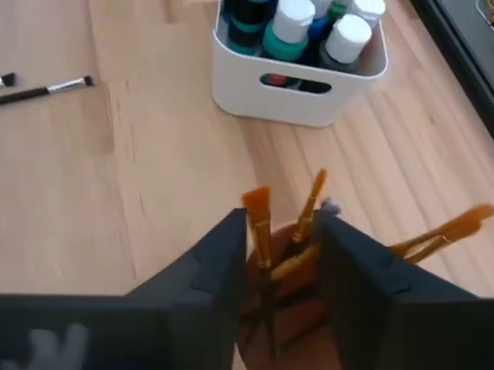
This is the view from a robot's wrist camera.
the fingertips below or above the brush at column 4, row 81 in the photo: Below
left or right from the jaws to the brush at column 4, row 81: Left
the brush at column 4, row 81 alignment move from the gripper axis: Left by 220 millimetres, up by 41 millimetres
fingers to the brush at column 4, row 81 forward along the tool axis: 195 millimetres
